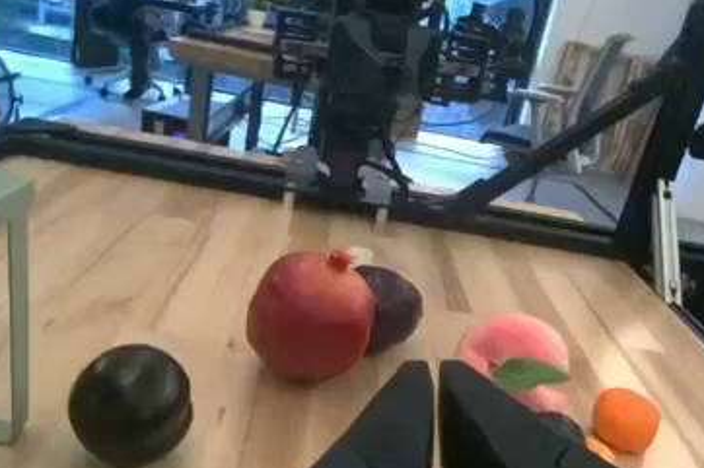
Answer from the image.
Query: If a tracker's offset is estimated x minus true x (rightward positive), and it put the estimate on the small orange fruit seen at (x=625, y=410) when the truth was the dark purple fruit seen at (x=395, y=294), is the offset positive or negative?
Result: positive
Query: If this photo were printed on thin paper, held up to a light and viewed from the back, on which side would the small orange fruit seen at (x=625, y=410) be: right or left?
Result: left
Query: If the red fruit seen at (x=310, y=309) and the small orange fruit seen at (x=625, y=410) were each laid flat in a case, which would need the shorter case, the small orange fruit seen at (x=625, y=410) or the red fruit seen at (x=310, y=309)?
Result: the small orange fruit
